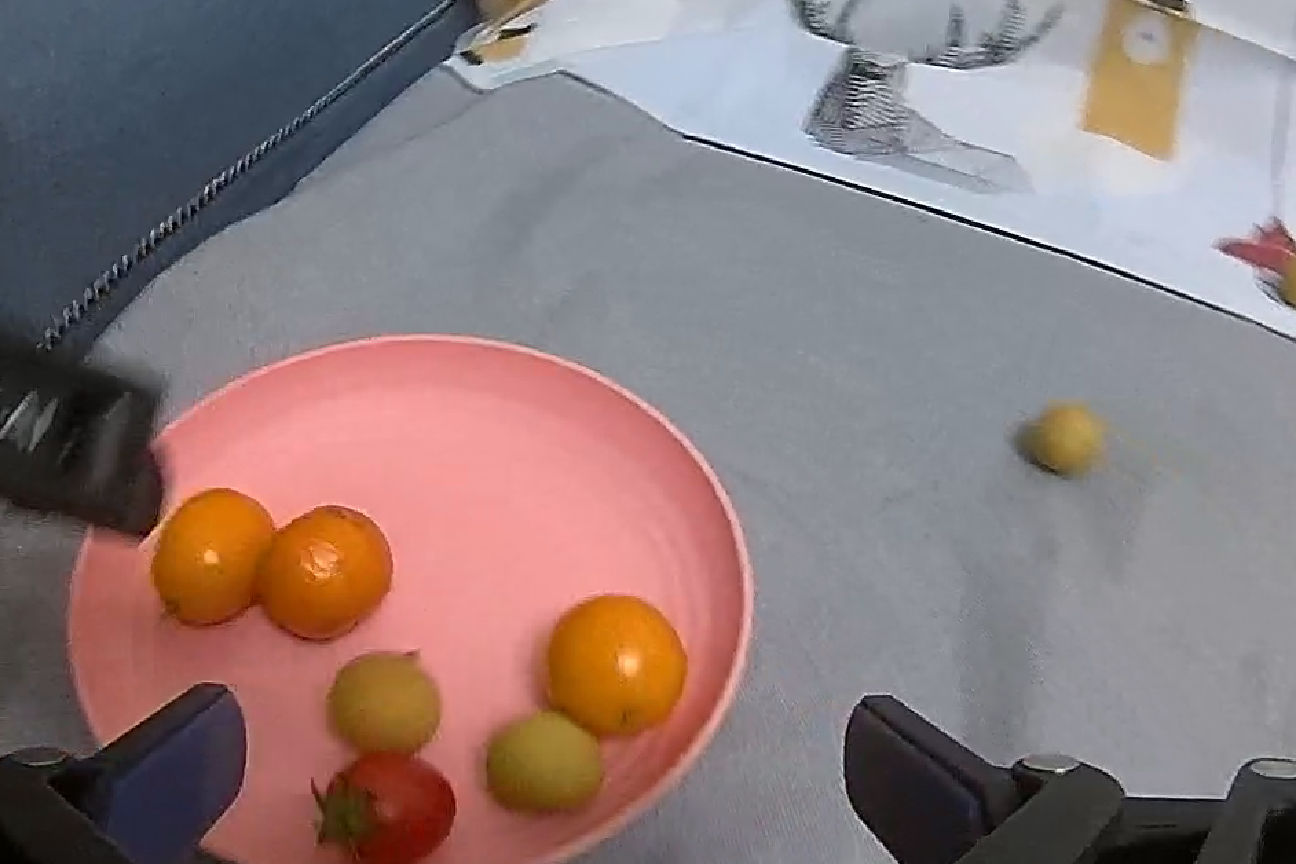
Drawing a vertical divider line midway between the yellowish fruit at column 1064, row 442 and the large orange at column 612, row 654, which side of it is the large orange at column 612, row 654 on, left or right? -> Left.
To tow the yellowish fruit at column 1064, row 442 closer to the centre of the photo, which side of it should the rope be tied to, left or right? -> Left.
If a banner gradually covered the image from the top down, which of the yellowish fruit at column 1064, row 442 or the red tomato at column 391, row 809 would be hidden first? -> The yellowish fruit.
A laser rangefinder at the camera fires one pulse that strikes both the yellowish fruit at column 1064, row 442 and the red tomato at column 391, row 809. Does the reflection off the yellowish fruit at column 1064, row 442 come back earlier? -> No.
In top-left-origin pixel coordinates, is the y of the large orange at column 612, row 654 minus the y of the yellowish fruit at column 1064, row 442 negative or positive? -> Positive.
